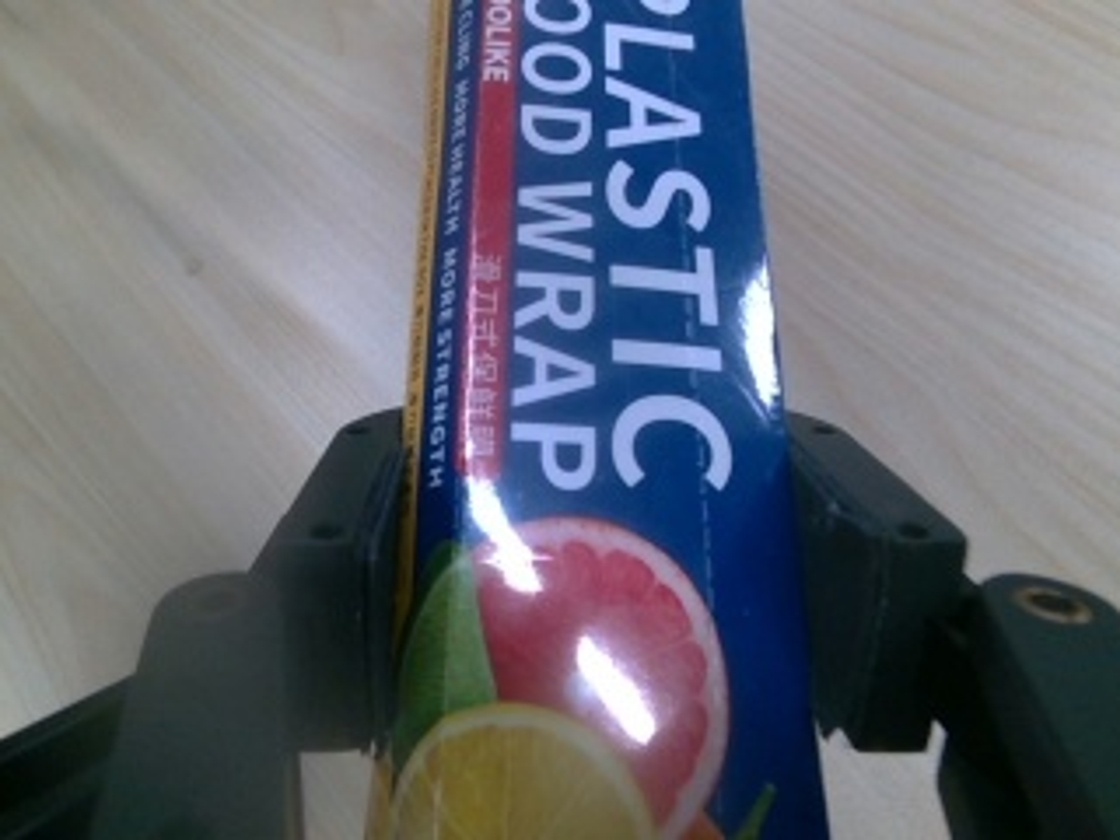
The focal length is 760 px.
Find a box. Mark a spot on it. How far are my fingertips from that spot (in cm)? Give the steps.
Where the fingertips would meet: at (573, 463), depth ≈ 11.2 cm
Box: at (603, 719), depth ≈ 6.9 cm
Ahead = object depth - fingertip depth = 6.9 - 11.2 = -4.3 cm
Right of the fingertips ≈ -0.1 cm
Down from the fingertips ≈ 2.1 cm
Distance = √(ahead² + right² + down²) = √((-4.3)² + (-0.1)² + 2.1²) = 4.8 cm
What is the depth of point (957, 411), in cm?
19.6
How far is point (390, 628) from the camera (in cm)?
7.6
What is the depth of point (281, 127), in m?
0.25
